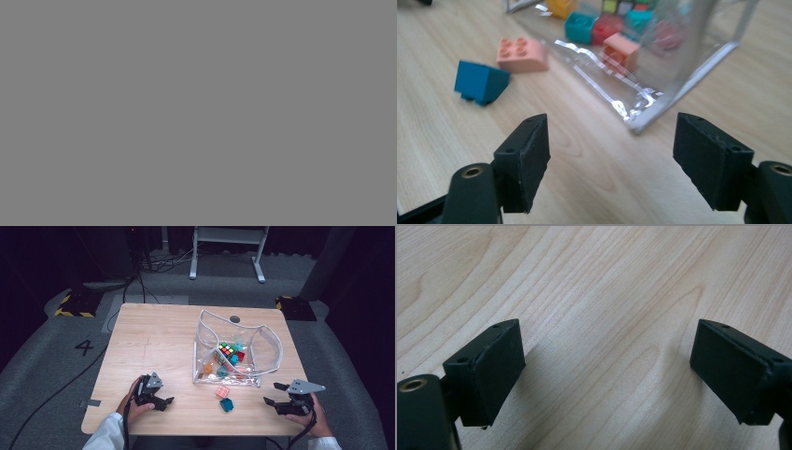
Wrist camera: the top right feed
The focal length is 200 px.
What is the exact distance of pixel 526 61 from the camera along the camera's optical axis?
0.202 metres

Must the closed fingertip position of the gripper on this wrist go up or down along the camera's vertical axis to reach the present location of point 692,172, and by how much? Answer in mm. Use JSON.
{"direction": "down", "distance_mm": 18}

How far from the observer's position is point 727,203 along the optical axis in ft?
0.235

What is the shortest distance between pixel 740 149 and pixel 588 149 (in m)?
0.116

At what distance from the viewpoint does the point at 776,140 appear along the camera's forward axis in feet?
0.598

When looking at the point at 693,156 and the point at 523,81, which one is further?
the point at 523,81

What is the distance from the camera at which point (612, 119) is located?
186mm

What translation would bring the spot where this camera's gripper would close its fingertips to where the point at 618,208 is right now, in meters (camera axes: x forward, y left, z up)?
(0.032, -0.008, -0.060)

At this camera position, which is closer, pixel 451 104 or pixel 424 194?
pixel 424 194

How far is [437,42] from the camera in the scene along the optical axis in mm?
235

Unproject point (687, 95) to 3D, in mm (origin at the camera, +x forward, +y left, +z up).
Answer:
(207, -97, 17)

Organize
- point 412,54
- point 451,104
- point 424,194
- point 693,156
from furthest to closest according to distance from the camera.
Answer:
point 412,54
point 451,104
point 424,194
point 693,156

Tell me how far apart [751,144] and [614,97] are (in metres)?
0.129

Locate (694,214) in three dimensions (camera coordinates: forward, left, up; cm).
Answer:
(14.5, -7.3, -7.3)

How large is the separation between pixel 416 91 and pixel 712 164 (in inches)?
9.77

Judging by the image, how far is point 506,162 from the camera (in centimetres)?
6.6

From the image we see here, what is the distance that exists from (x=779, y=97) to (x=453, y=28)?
0.385 m

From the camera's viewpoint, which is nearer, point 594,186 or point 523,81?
point 594,186

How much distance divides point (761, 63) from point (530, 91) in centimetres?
27.1

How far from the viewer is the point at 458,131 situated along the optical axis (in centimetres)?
17.2

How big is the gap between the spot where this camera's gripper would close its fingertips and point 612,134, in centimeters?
6.7

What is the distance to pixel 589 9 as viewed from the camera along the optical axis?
288mm

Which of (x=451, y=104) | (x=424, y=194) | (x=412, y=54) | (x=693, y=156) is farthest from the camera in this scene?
(x=412, y=54)

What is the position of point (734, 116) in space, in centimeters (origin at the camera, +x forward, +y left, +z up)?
(19.5, -13.7, -0.3)

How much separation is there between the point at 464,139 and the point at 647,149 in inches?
6.05

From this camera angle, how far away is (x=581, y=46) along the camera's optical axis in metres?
0.242

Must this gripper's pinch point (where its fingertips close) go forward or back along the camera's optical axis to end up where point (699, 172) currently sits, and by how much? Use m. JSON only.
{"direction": "back", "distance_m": 0.030}
